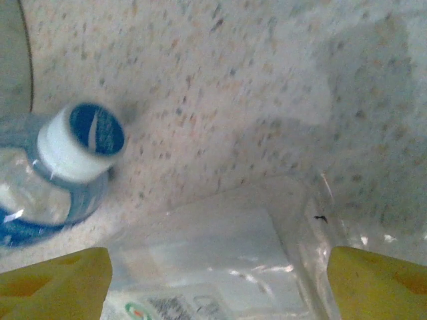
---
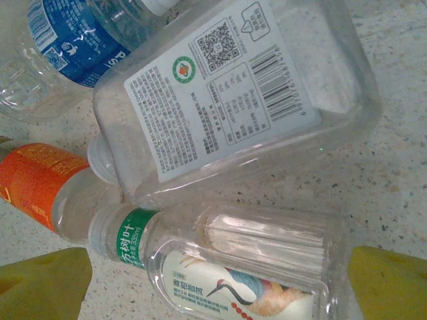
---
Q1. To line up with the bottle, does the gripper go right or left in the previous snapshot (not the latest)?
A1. left

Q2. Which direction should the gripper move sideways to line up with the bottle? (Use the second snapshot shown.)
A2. left

